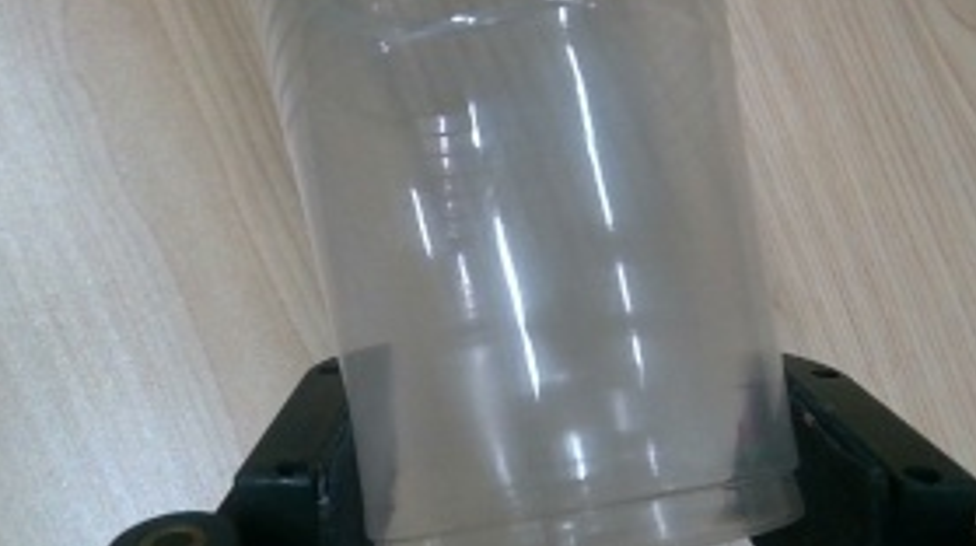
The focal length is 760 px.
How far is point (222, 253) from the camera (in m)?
0.178
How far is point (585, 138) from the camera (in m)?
0.075
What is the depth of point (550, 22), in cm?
7.3
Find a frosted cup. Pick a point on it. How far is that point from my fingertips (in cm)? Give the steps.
Where the fingertips would meet: pixel (552, 418), depth ~ 11.2 cm
Frosted cup: pixel (505, 85), depth ~ 7.4 cm
Forward = object depth - fingertip depth = 7.4 - 11.2 = -3.8 cm
Right of the fingertips ~ -0.8 cm
Down from the fingertips ~ -3.5 cm
Total distance = sqrt(forward**2 + right**2 + down**2) = sqrt((-3.8)**2 + (-0.8)**2 + (-3.5)**2) = 5.2 cm
